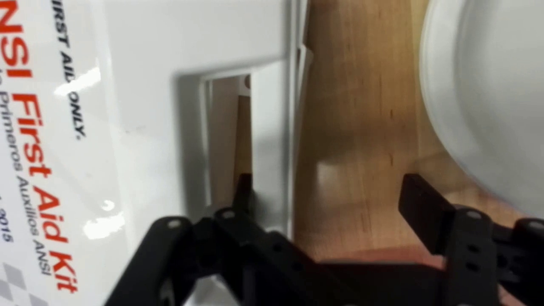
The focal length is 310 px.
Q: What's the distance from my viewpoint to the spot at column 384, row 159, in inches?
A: 6.6
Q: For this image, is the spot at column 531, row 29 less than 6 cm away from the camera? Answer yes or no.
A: no
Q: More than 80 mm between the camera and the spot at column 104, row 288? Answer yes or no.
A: yes
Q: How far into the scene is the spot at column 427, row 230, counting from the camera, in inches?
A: 5.4
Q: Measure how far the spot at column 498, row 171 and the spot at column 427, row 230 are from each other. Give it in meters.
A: 0.038
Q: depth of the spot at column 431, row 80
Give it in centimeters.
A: 12.9
